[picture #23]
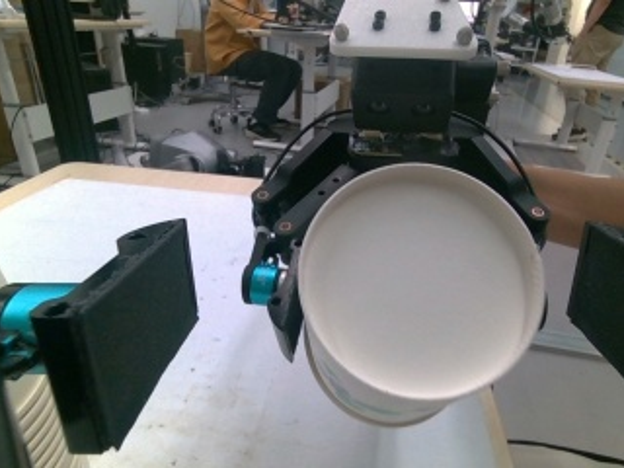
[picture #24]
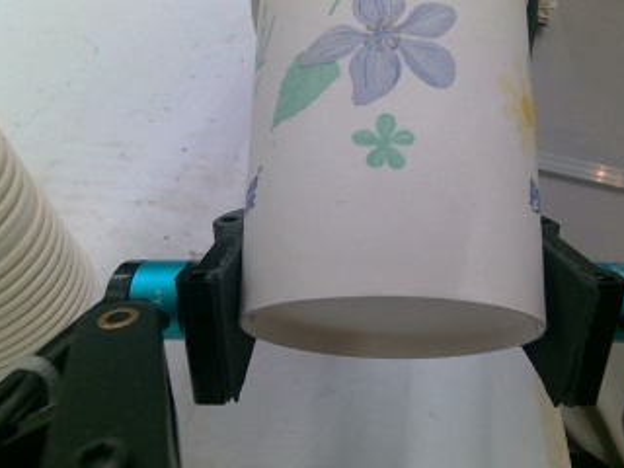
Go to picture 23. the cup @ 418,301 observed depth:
10 cm
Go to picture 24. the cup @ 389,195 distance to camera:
6 cm
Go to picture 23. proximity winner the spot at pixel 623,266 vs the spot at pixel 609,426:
the spot at pixel 623,266
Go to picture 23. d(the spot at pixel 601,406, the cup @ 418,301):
125 cm
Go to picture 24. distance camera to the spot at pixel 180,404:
17 cm
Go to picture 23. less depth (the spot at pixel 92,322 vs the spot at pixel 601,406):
the spot at pixel 92,322
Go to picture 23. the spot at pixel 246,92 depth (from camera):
413 cm
